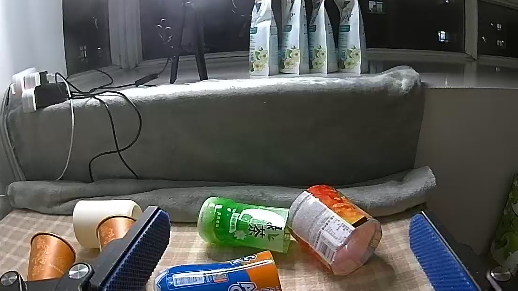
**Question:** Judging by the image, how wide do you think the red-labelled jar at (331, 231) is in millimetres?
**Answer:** 75

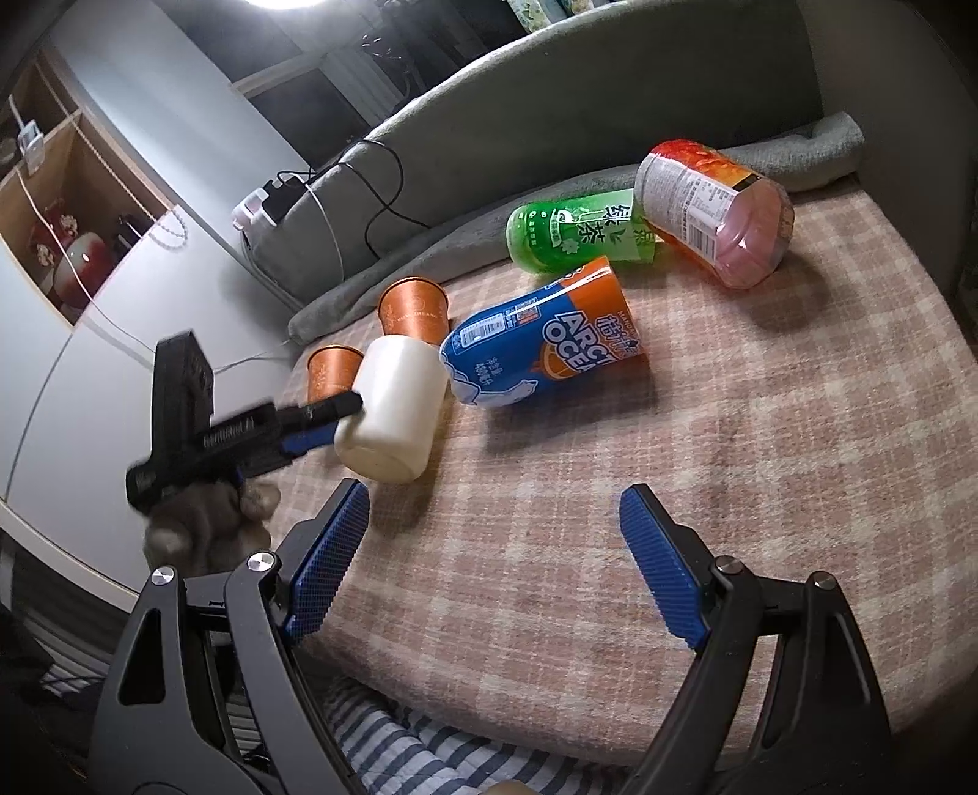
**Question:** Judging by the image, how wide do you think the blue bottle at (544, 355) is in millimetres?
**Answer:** 55

